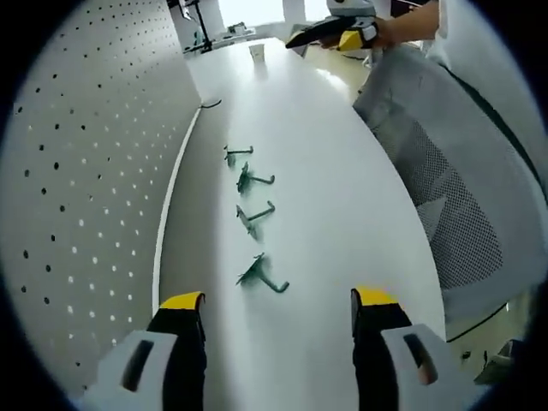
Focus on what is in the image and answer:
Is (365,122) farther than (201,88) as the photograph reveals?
No

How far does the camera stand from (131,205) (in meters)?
0.164

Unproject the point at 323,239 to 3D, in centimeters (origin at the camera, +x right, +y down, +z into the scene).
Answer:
(5.1, 3.4, 19.5)

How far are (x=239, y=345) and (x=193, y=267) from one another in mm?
106

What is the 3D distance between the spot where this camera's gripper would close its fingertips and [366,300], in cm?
6.6

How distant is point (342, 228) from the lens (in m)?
0.198

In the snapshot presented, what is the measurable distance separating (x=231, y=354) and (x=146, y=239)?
0.559 feet

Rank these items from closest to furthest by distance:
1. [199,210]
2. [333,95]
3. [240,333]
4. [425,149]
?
[240,333] < [199,210] < [425,149] < [333,95]

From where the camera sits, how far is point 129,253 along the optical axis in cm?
14.9

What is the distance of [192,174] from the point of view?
0.271 meters

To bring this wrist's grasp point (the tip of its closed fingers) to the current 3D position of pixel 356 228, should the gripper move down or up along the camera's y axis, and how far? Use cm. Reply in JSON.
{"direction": "up", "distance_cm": 2.8}

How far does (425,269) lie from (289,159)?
0.789ft

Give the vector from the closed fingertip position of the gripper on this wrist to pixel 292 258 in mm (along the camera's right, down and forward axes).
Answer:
(19, 2, 65)

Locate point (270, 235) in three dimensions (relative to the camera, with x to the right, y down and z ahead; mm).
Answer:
(-8, 31, 204)

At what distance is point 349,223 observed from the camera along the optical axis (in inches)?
7.87

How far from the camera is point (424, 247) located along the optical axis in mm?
169

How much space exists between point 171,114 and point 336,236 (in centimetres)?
34.1

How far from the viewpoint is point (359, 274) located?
17.0cm

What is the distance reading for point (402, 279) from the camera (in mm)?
158

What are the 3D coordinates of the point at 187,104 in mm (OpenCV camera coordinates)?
(-202, -236, 326)

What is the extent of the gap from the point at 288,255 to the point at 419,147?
1.137ft

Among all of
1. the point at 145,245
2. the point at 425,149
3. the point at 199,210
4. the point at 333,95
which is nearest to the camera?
the point at 145,245

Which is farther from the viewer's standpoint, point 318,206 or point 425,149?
point 425,149

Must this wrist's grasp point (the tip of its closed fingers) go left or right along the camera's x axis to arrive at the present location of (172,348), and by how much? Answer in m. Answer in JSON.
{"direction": "left", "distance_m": 0.039}

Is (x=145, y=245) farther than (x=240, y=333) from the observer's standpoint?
Yes

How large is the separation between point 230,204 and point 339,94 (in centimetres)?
36.8

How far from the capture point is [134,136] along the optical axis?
16.7 cm
